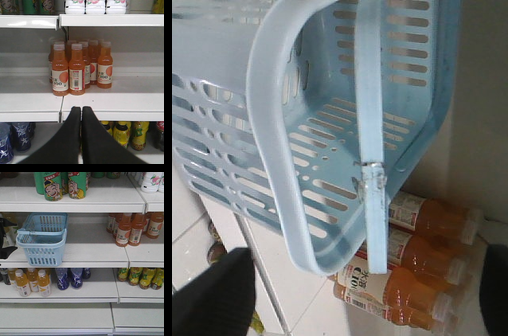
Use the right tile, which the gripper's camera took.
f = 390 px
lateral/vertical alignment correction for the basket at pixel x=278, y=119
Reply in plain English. 0.048 meters to the left and 0.022 meters up to line up with the basket at pixel x=278, y=119.
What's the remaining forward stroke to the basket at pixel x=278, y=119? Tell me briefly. Close to 0.105 meters.
